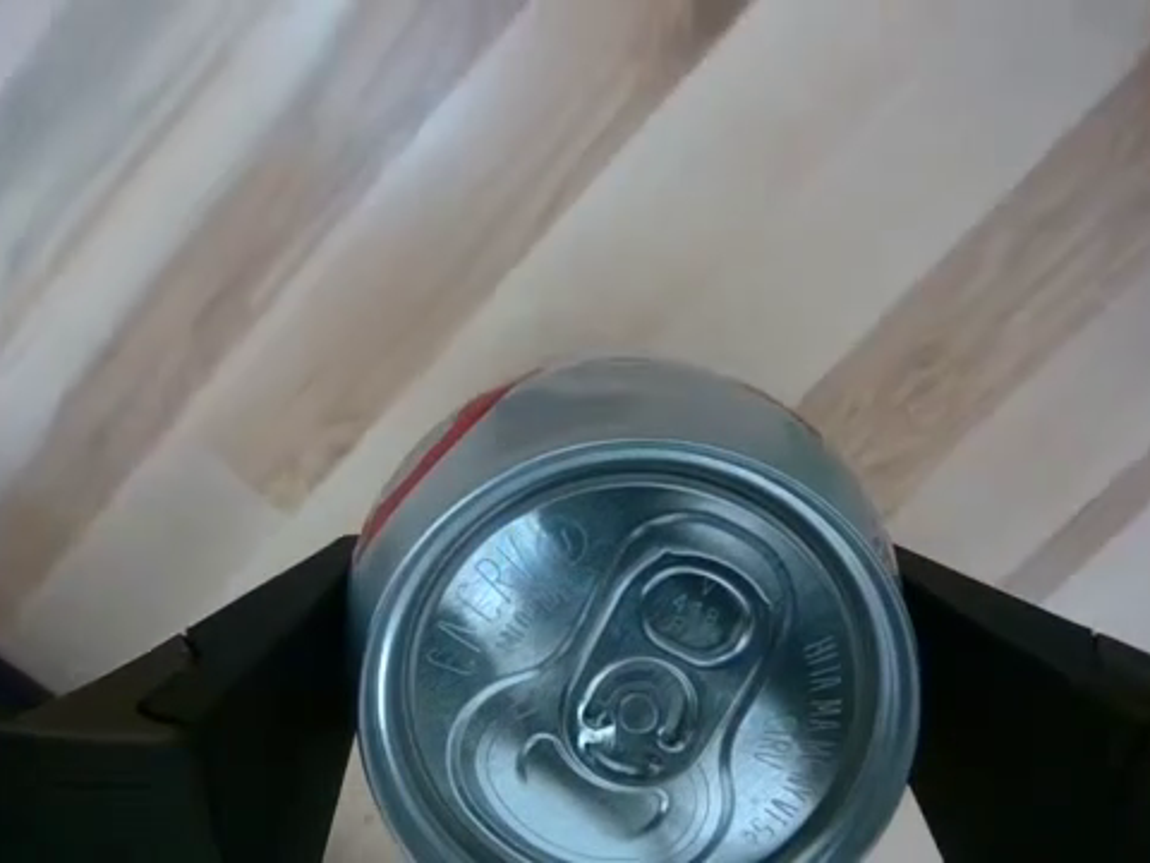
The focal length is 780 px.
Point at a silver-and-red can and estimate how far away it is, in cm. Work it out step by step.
Pixel: (631, 648)
Edge pixels: (348, 610), (906, 610)
Apparent size = 906 − 348 = 558 px
Real size ≈ 6.3 cm
Distance from the camera = focal length × real size ÷ apparent size = 780 × 6.3 ÷ 558 = 8.8 cm
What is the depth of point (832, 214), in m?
0.223
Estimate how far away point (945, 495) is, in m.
0.251
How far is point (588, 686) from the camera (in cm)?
8.9
